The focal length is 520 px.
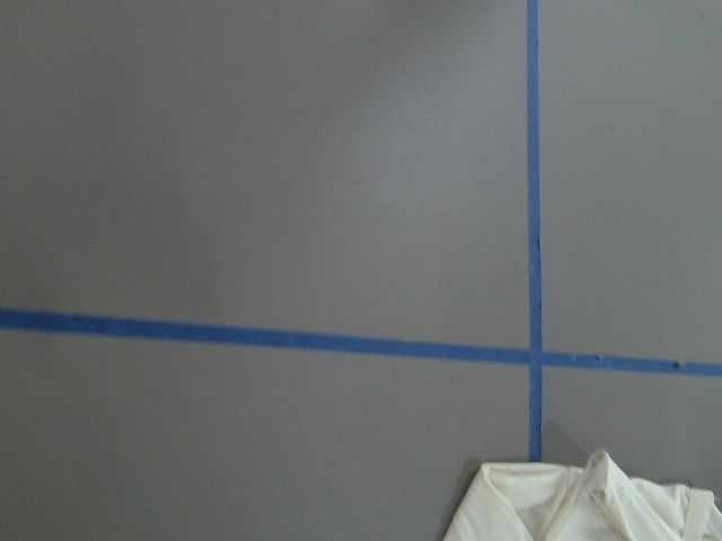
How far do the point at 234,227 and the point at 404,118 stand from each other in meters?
0.134

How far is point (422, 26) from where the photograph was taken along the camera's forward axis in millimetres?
361

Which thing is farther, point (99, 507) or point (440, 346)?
point (440, 346)

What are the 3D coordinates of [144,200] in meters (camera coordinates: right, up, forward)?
(-0.116, 0.039, 0.281)

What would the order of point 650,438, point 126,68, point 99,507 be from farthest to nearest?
point 650,438 > point 126,68 > point 99,507

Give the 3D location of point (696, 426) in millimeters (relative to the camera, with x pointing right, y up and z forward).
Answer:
(246, -112, 383)

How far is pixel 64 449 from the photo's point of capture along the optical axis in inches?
9.86

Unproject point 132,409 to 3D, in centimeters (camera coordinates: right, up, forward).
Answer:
(-11.5, -6.8, 26.3)

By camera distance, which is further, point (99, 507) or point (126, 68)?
point (126, 68)

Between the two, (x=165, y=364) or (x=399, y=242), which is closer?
(x=165, y=364)

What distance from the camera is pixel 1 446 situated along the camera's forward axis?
24.2 cm

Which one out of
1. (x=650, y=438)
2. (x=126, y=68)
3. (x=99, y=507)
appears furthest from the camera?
(x=650, y=438)

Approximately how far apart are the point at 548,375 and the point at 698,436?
0.138 m

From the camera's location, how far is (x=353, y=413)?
0.972ft

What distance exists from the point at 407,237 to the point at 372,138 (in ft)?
0.221

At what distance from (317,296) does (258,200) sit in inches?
2.57

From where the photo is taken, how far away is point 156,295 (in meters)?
0.275

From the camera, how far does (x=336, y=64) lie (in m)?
0.333

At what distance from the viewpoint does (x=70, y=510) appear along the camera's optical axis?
0.813 ft

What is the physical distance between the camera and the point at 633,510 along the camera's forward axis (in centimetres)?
33.9

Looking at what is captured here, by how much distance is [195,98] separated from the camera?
0.299 m

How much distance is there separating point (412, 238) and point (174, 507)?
200mm

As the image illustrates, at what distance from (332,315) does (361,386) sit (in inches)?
1.73
